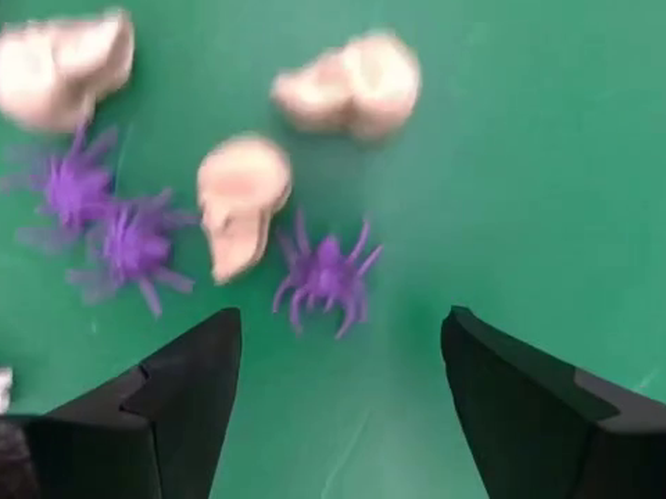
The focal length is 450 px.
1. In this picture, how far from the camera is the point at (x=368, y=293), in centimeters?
12.9 centimeters
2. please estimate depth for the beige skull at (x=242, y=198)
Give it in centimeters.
11.1 centimeters
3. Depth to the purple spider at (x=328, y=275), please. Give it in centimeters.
12.6 centimeters
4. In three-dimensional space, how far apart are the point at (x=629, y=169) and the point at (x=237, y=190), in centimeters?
11.3 centimeters
